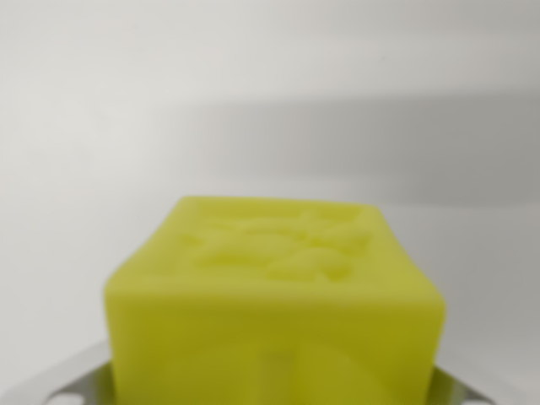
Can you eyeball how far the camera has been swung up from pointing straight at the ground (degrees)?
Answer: 16°
